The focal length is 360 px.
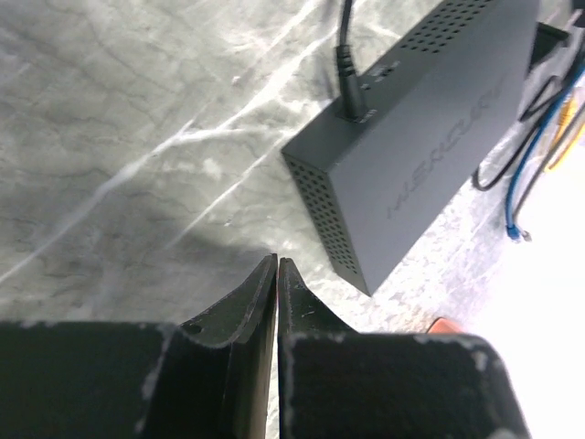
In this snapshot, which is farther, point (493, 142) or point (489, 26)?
point (493, 142)

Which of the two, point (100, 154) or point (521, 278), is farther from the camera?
point (521, 278)

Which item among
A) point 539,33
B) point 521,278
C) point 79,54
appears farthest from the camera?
point 521,278

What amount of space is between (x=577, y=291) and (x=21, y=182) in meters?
0.86

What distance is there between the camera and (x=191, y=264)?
13.2 cm

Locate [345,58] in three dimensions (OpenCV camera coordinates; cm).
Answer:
(1.9, -5.8, 12.6)

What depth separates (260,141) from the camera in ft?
0.42

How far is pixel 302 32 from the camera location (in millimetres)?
120

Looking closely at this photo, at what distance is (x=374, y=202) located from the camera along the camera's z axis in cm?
15.4

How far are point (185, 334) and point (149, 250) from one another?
0.09 meters

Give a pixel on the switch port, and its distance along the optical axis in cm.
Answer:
(358, 115), 13.3 cm

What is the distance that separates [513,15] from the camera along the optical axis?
164 mm

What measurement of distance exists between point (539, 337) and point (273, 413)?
799mm

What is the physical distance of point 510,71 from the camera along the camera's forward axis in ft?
0.63

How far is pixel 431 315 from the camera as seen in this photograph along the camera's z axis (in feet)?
1.36

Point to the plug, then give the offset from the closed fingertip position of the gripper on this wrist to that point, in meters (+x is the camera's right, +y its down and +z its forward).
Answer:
[352, 87], offset (0.028, -0.066, -0.022)

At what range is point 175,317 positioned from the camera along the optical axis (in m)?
0.14

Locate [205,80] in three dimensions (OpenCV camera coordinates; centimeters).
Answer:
(-2.5, -4.2, 10.5)

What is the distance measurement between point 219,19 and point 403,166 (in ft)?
0.32
